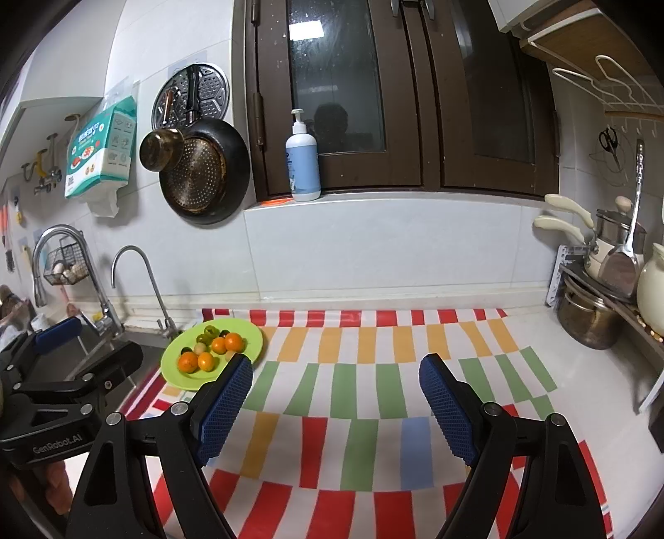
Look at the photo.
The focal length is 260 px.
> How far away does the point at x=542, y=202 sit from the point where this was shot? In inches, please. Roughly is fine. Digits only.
18
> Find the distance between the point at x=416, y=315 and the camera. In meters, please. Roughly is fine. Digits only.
0.52
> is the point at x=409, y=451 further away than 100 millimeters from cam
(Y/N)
Y
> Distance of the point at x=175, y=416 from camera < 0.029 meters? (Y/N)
N
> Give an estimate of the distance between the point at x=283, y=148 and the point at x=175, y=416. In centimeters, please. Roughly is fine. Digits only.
54
